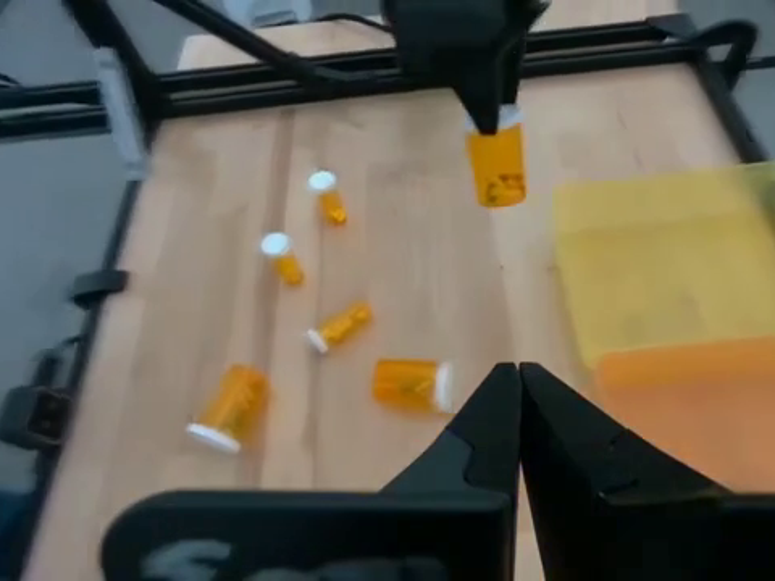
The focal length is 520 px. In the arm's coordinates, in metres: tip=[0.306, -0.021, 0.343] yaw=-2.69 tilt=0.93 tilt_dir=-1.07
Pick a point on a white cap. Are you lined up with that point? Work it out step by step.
White cap: pixel (205, 434)
Where the gripper would land if lowered vertically: (504, 561)
Gap right in the image ≈ -0.242 m
Gap up in the image ≈ 0.087 m
Image right, in the arm's axes = (cos(yaw), sin(yaw)) = (cos(-2.69), sin(-2.69)) = (-0.900, -0.436)
Image up, in the arm's axes = (-sin(yaw), cos(yaw)) = (0.436, -0.900)
Move = gap right · image right + gap up · image up = -0.242 · (-0.900, -0.436) + 0.087 · (0.436, -0.900) = (0.256, 0.027) m
Goal = tip + move = (0.306, -0.021) + (0.256, 0.027) = (0.562, 0.006) m
Distance to move = √(0.256² + 0.027²) = 0.257 m
Lined up (within 0.02 m)? 0.257 ≥ 0.02, so no
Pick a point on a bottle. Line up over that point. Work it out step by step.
Bottle: pixel (344, 323)
Where the gripper would land if lowered vertically: (504, 561)
Gap right in the image ≈ -0.148 m
Gap up in the image ≈ 0.205 m
Image right, in the arm's axes = (cos(yaw), sin(yaw)) = (cos(-2.69), sin(-2.69)) = (-0.900, -0.436)
Image up, in the arm's axes = (-sin(yaw), cos(yaw)) = (0.436, -0.900)
Move = gap right · image right + gap up · image up = -0.148 · (-0.900, -0.436) + 0.205 · (0.436, -0.900) = (0.223, -0.120) m
Goal = tip + move = (0.306, -0.021) + (0.223, -0.120) = (0.529, -0.141) m
Distance to move = √(0.223² + (-0.120)²) = 0.253 m
Lined up before the move (within 0.02 m)? 0.253 ≥ 0.02, so no
